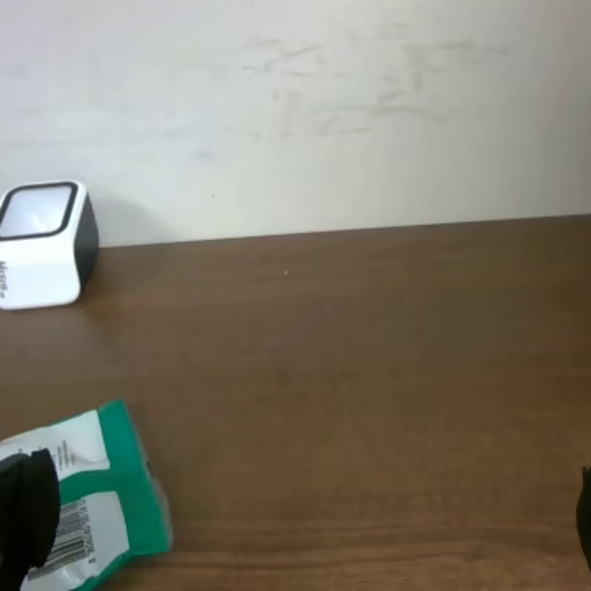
* **the green package near (114, 527) lateral position vs fingertips:** left 98 mm
* **TCP vertical move in camera frame for the green package near (114, 527):** down
* **the green package near (114, 527) offset from fingertips along pointing direction:** 125 mm
